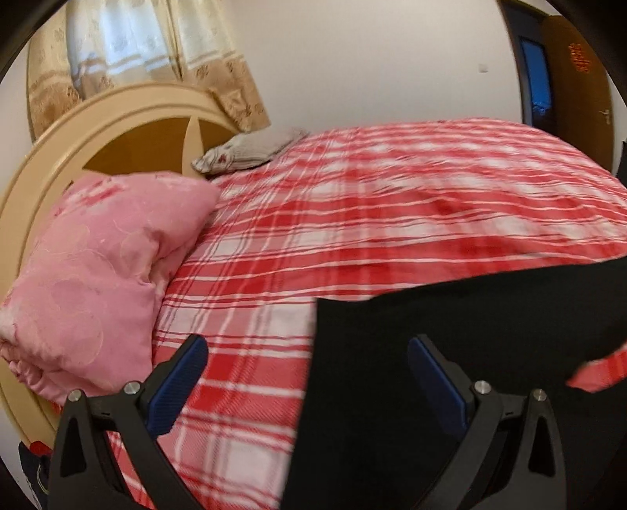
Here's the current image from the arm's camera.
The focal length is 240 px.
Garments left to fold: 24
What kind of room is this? A bedroom
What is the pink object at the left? It is a pillow.
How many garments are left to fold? 24 garments
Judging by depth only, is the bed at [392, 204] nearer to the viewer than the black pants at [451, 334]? no
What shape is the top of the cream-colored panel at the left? It is curved like an arch.
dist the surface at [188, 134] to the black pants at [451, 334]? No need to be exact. Around 1071 mm.
